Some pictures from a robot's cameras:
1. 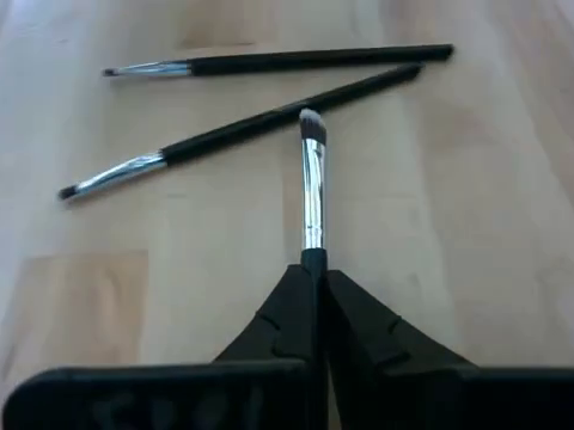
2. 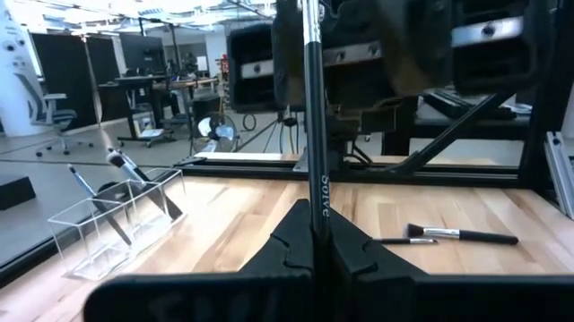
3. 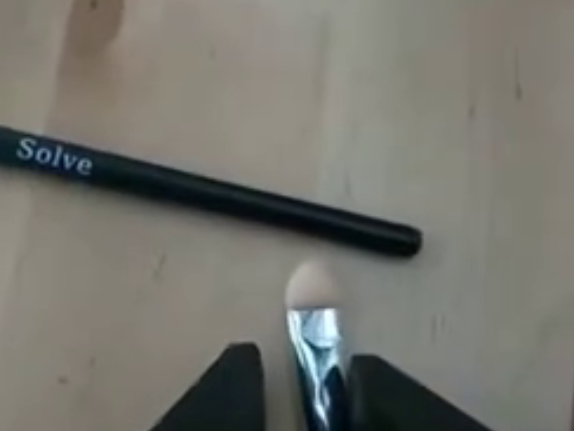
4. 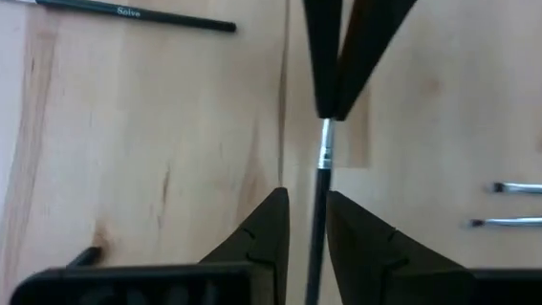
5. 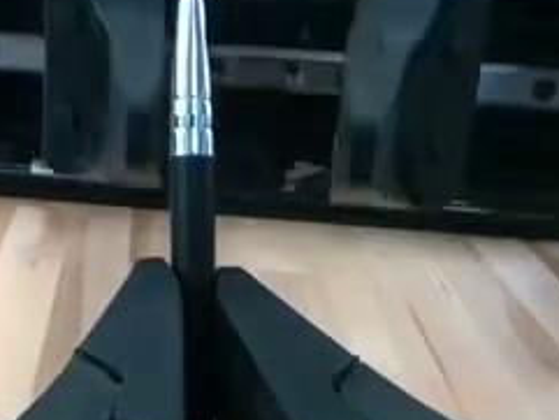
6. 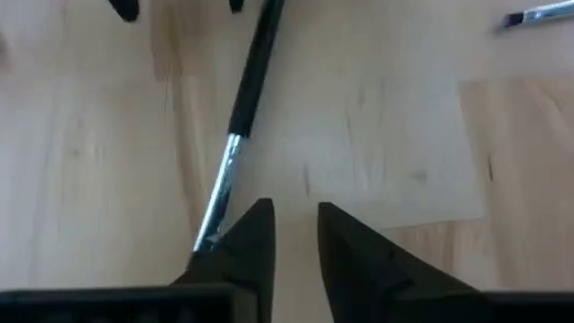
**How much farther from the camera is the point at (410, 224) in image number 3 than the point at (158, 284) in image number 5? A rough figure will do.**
2 centimetres

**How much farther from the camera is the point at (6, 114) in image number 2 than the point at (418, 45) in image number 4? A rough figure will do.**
401 centimetres

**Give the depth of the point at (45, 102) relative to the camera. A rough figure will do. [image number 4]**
16 centimetres

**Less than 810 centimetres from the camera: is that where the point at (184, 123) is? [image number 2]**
yes

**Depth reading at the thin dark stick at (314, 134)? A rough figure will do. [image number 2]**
9 centimetres

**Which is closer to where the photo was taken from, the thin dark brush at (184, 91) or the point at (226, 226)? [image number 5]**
the thin dark brush at (184, 91)

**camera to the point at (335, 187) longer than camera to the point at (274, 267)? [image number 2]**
yes

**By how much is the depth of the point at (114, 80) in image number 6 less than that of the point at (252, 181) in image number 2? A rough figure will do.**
49 centimetres

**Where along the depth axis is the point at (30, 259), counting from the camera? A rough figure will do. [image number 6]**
12 centimetres

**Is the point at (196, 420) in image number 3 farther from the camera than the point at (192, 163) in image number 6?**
no

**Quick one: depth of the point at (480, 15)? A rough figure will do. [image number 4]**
17 centimetres

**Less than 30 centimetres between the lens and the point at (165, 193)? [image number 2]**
no

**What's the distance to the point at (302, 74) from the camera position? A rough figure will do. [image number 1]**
14 centimetres

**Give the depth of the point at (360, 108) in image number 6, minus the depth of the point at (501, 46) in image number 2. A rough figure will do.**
-3 centimetres

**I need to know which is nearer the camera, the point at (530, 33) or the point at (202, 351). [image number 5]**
the point at (202, 351)

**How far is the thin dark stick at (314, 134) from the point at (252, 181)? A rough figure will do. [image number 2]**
54 centimetres

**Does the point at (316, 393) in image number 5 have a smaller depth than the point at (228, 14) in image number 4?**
yes

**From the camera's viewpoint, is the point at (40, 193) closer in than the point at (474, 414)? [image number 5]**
no

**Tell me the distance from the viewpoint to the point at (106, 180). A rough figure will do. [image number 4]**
15 centimetres

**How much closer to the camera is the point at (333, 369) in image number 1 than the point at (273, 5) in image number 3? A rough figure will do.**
4 centimetres

